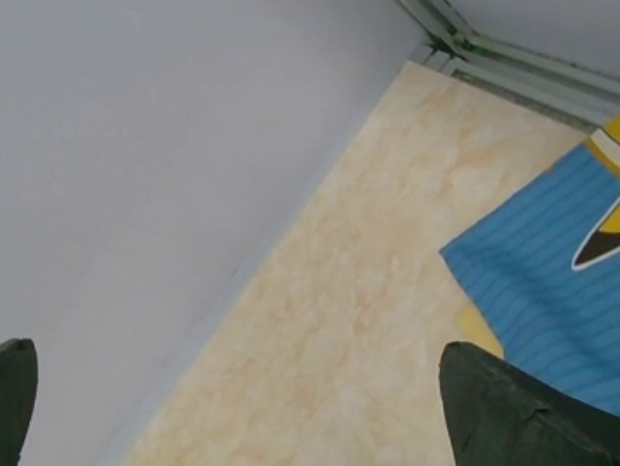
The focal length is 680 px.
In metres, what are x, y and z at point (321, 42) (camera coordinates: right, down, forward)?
(0.010, -0.195, 0.708)

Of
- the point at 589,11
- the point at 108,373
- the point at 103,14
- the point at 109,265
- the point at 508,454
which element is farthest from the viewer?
the point at 108,373

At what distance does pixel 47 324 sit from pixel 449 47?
0.52m

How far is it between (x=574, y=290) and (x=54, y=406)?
57.5 centimetres

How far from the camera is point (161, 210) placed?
710 mm

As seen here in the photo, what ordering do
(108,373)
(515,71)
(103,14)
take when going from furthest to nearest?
(108,373), (515,71), (103,14)

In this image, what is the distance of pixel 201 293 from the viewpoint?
0.78 m

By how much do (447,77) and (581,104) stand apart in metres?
0.14

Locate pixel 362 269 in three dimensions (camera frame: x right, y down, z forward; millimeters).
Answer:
(50, 36, 656)

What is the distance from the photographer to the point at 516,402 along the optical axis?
111mm

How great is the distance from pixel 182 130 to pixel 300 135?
5.28 inches

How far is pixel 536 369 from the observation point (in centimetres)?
45.8

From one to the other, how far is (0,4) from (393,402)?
46.8 centimetres

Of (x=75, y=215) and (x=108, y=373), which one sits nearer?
(x=75, y=215)

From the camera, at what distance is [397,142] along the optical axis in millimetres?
699

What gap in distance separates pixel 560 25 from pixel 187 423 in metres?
0.54

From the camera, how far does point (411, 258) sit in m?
0.62

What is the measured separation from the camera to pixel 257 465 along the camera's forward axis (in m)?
0.64

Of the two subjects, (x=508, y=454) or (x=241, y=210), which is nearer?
(x=508, y=454)

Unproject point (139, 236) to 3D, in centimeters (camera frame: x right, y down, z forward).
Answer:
(-18.2, 0.4, 71.2)

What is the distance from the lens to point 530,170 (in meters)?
0.57

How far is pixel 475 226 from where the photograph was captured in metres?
0.55

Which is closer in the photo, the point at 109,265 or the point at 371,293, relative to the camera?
the point at 371,293
